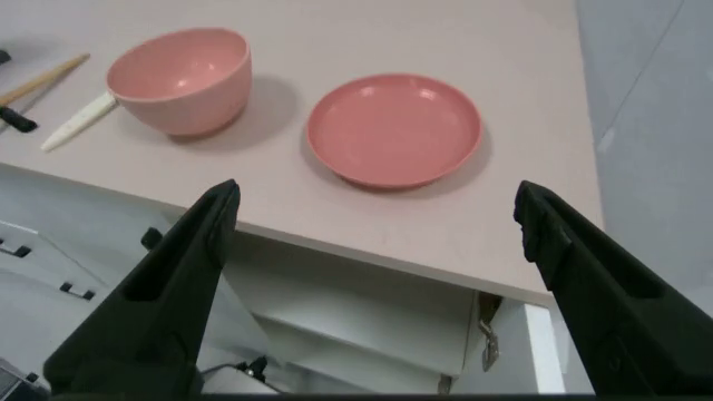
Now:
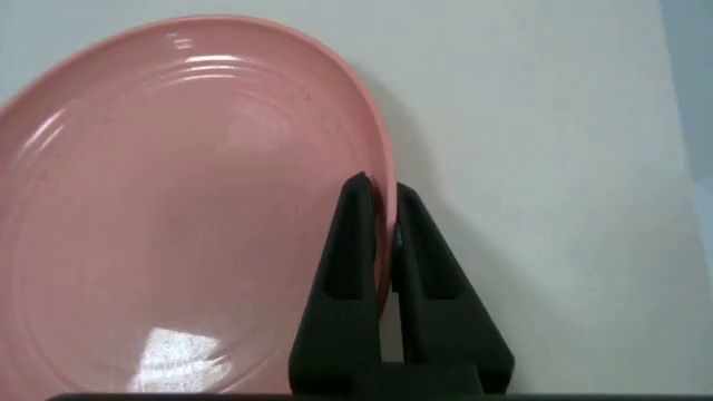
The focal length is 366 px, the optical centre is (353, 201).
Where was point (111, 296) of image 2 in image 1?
[382, 158]
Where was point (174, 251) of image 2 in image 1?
[405, 148]
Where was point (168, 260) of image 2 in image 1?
[404, 150]
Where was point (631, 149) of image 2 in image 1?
[579, 133]
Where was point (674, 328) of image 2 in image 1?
[589, 176]
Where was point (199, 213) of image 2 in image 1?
[414, 139]
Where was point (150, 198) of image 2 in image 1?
[393, 133]
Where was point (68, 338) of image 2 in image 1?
[368, 167]
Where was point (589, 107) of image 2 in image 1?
[565, 120]
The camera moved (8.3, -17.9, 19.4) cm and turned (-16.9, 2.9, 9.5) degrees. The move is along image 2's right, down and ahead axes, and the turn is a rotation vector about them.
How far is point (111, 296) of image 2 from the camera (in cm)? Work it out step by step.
In image 1: (382, 158)
Lens distortion: small
Corrected for the turn = (382, 158) rotated by (16.9, -2.9, -9.5) degrees = (347, 39)
Disparity in y = 39 - 296 = -257 px
Pixels from centre = 39 - 201 = -162 px
Depth = (focal length * move down - pixels from centre * move ahead) / disparity = (366 * (-17.9) - (-162) * 19.4) / (-257) = (-6551.4 - (-3142.8)) / (-257) = -3408.6 / (-257) = 13.3 cm
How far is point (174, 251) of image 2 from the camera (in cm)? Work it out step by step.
In image 1: (405, 148)
Lens distortion: small
Corrected for the turn = (405, 148) rotated by (16.9, -2.9, -9.5) degrees = (370, 23)
Disparity in y = 23 - 251 = -228 px
Pixels from centre = 23 - 201 = -178 px
Depth = (focal length * move down - pixels from centre * move ahead) / disparity = (366 * (-17.9) - (-178) * 19.4) / (-228) = (-6551.4 - (-3453.2)) / (-228) = -3098.2 / (-228) = 13.6 cm
